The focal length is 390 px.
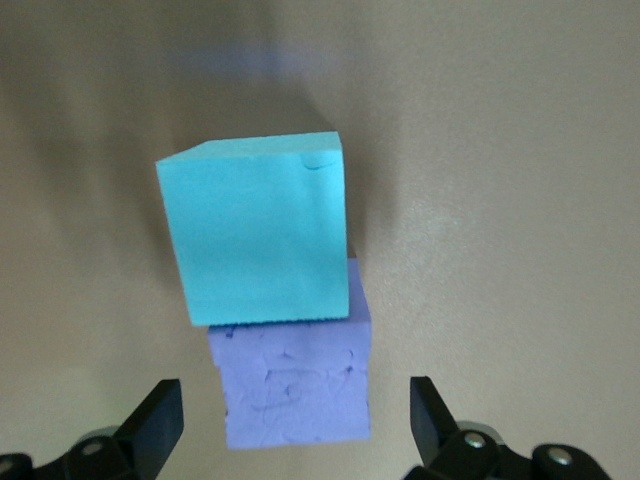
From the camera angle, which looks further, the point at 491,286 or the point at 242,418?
the point at 491,286

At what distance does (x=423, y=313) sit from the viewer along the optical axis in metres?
0.208

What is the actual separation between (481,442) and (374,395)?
132mm

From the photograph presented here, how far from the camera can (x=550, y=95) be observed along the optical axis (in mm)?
169

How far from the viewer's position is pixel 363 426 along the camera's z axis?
0.158 metres

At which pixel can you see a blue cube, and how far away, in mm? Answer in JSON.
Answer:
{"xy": [255, 230], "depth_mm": 130}

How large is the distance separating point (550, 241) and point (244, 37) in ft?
0.570

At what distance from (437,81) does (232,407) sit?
0.162 m

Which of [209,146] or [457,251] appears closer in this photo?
[209,146]

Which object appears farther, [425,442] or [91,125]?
[91,125]

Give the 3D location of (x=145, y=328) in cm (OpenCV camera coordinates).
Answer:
(-9.8, 4.8, 21.2)

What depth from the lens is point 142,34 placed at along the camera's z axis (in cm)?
16.2

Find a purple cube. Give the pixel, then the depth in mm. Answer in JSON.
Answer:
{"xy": [293, 379], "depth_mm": 151}

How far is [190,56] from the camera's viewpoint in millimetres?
165

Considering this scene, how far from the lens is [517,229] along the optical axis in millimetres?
191

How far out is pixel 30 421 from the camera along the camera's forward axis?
0.777ft

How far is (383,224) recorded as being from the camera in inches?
7.50

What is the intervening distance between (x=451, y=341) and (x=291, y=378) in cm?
10.5

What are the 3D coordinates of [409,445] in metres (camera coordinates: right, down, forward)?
(0.055, 0.128, 0.242)
